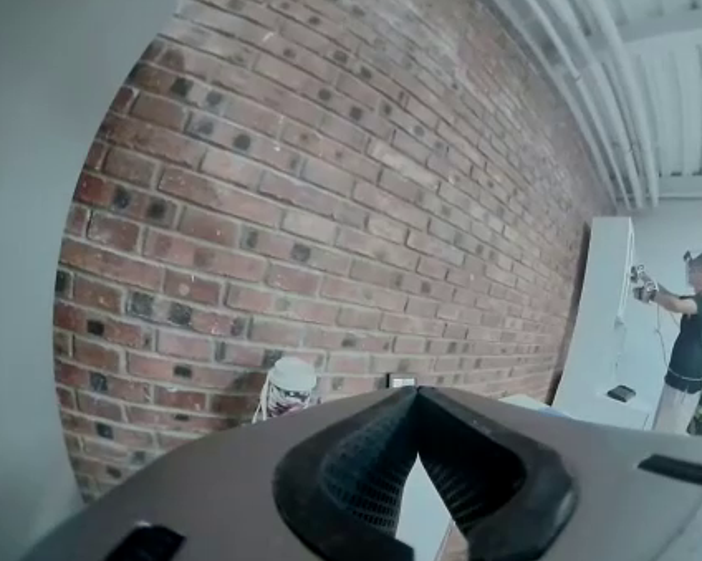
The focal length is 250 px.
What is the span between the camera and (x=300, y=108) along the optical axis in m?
0.47

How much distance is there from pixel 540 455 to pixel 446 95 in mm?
864

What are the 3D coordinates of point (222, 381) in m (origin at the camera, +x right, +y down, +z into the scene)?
(-0.271, 0.207, 0.498)

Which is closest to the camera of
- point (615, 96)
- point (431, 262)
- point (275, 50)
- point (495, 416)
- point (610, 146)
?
point (495, 416)

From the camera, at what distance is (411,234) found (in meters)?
0.63

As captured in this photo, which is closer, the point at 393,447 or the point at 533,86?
the point at 393,447

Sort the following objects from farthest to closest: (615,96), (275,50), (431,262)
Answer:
(615,96) → (431,262) → (275,50)

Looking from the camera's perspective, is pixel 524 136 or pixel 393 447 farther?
pixel 524 136

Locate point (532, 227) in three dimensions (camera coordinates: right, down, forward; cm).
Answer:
(78.1, -23.2, 88.9)

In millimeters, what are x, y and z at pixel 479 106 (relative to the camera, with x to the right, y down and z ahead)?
(414, -606, 669)

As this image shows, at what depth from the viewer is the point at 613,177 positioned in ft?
4.37

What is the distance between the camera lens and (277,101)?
17.83 inches

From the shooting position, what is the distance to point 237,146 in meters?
0.45

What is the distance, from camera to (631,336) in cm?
136.6

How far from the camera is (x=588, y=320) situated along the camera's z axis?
1.08m

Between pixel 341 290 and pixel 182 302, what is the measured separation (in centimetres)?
32.4

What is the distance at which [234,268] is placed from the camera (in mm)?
482

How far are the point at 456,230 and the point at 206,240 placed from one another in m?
0.64

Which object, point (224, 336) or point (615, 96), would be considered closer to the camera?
point (224, 336)

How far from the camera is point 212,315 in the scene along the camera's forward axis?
47.7 cm

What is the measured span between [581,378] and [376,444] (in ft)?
5.67

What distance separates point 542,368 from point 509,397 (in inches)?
16.05

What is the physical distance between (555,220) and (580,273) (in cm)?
62.4
